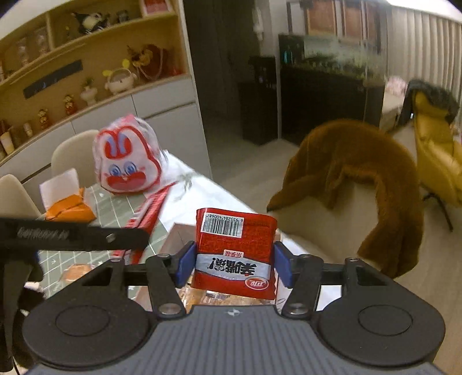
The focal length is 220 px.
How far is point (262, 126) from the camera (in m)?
2.34
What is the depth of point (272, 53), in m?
1.86
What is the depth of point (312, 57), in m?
1.71
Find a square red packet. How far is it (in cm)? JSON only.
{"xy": [234, 242], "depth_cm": 12.6}
